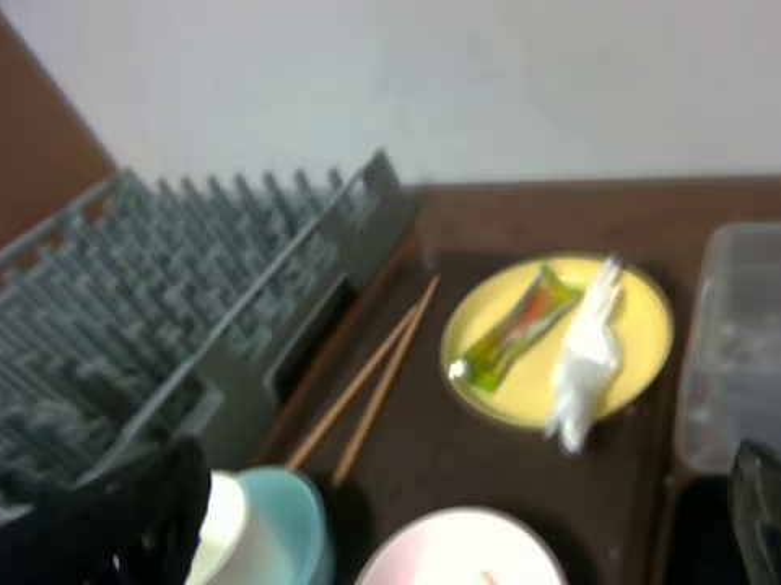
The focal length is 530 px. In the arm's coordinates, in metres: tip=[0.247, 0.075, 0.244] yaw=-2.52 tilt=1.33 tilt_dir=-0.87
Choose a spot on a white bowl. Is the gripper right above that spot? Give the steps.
White bowl: at (469, 546)
Where the gripper would land: below the picture
Error right in the picture ≈ -0.062 m
Error up in the picture ≈ 0.094 m
Picture right, in the arm's axes = (cos(yaw), sin(yaw)) = (cos(-2.52), sin(-2.52)) = (-0.813, -0.582)
Picture up, in the arm's axes = (-sin(yaw), cos(yaw)) = (0.582, -0.813)
Move = error right · picture right + error up · picture up = -0.062 · (-0.813, -0.582) + 0.094 · (0.582, -0.813) = (0.105, -0.040) m
New position = tip + move = (0.247, 0.075) + (0.105, -0.040) = (0.352, 0.035) m
Length of the move = √(0.105² + (-0.040)²) = 0.112 m
Lined up (within 0.02 m)? 0.112 ≥ 0.02, so no
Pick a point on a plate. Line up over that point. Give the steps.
Plate: at (519, 403)
Where the gripper would land: below the picture
Error right in the picture ≈ -0.029 m
Error up in the picture ≈ 0.212 m
Picture right, in the arm's axes = (cos(yaw), sin(yaw)) = (cos(-2.52), sin(-2.52)) = (-0.813, -0.582)
Picture up, in the arm's axes = (-sin(yaw), cos(yaw)) = (0.582, -0.813)
Move = error right · picture right + error up · picture up = -0.029 · (-0.813, -0.582) + 0.212 · (0.582, -0.813) = (0.147, -0.155) m
New position = tip + move = (0.247, 0.075) + (0.147, -0.155) = (0.394, -0.080) m
Length of the move = √(0.147² + (-0.155)²) = 0.214 m
Lined up to begin with (within 0.02 m)? 0.214 ≥ 0.02, so no
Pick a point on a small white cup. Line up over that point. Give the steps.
Small white cup: at (241, 558)
Where the gripper would land: below the picture
Error right in the picture ≈ -0.178 m
Error up in the picture ≈ 0.078 m
Picture right, in the arm's axes = (cos(yaw), sin(yaw)) = (cos(-2.52), sin(-2.52)) = (-0.813, -0.582)
Picture up, in the arm's axes = (-sin(yaw), cos(yaw)) = (0.582, -0.813)
Move = error right · picture right + error up · picture up = -0.178 · (-0.813, -0.582) + 0.078 · (0.582, -0.813) = (0.190, 0.040) m
New position = tip + move = (0.247, 0.075) + (0.190, 0.040) = (0.437, 0.115) m
Length of the move = √(0.190² + 0.040²) = 0.194 m
Lined up to begin with (within 0.02 m)? 0.194 ≥ 0.02, so no
